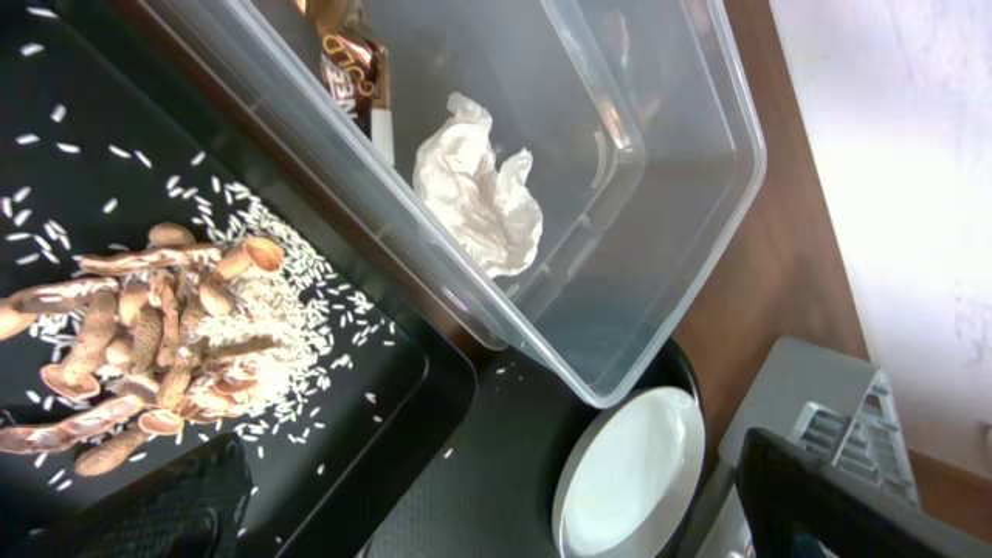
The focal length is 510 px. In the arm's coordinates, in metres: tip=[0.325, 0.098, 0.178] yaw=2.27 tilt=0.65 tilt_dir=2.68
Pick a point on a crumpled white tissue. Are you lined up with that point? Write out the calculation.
Crumpled white tissue: pixel (481, 179)
Spot straight below the gripper: (277, 282)
Offset right in the picture ≈ 0.092 m
Offset up in the picture ≈ 0.049 m
Picture right, in the arm's axes = (cos(yaw), sin(yaw)) = (cos(2.27), sin(2.27)) = (-0.644, 0.765)
Picture up, in the arm's axes = (-sin(yaw), cos(yaw)) = (-0.765, -0.644)
Move = offset right · picture right + offset up · picture up = 0.092 · (-0.644, 0.765) + 0.049 · (-0.765, -0.644) = (-0.097, 0.039) m
Goal = tip + move = (0.325, 0.098) + (-0.097, 0.039) = (0.228, 0.137) m
Length of the move = √((-0.097)² + 0.039²) = 0.105 m
Lined up (within 0.02 m)? 0.105 ≥ 0.02, so no
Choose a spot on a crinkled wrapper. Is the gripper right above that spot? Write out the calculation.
Crinkled wrapper: pixel (352, 70)
Spot straight below the gripper: (277, 282)
Offset right in the picture ≈ 0.032 m
Offset up in the picture ≈ 0.095 m
Picture right, in the arm's axes = (cos(yaw), sin(yaw)) = (cos(2.27), sin(2.27)) = (-0.644, 0.765)
Picture up, in the arm's axes = (-sin(yaw), cos(yaw)) = (-0.765, -0.644)
Move = offset right · picture right + offset up · picture up = 0.032 · (-0.644, 0.765) + 0.095 · (-0.765, -0.644) = (-0.093, -0.037) m
Goal = tip + move = (0.325, 0.098) + (-0.093, -0.037) = (0.232, 0.061) m
Length of the move = √((-0.093)² + (-0.037)²) = 0.100 m
Lined up (within 0.02 m)? 0.100 ≥ 0.02, so no
